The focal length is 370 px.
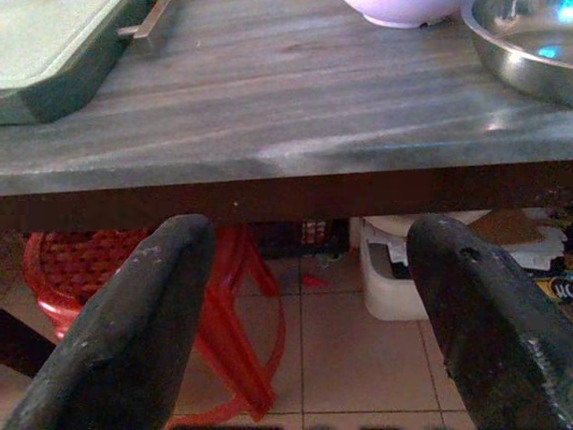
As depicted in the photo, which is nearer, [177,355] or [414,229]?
[177,355]

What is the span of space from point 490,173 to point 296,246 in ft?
2.388

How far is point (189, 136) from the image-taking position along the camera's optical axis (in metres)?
0.200

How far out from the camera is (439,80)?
21.4cm

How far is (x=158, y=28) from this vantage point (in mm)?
277

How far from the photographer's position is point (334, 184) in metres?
0.196

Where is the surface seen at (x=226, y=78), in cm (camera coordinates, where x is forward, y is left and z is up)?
(23.7, 4.1, 9.0)

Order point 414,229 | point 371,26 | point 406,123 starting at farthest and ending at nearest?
point 371,26
point 406,123
point 414,229

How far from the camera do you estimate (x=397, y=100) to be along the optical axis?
0.670 feet

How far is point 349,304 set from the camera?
0.862m

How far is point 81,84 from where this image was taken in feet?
0.751

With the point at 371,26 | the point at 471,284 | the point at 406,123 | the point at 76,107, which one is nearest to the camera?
the point at 471,284

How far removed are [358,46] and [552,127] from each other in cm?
13.1

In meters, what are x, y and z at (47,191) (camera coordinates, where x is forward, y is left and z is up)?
(0.202, 0.134, 0.014)

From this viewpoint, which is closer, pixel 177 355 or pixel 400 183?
pixel 177 355

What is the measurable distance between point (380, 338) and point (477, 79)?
2.300ft

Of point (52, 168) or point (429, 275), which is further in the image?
point (52, 168)

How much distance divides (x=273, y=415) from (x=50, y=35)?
73.3cm

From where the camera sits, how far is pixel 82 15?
0.270m

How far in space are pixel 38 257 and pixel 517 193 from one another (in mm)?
517

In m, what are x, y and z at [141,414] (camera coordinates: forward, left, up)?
(0.064, 0.026, -0.035)

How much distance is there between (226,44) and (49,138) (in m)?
0.136

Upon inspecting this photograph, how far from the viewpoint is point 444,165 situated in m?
0.187
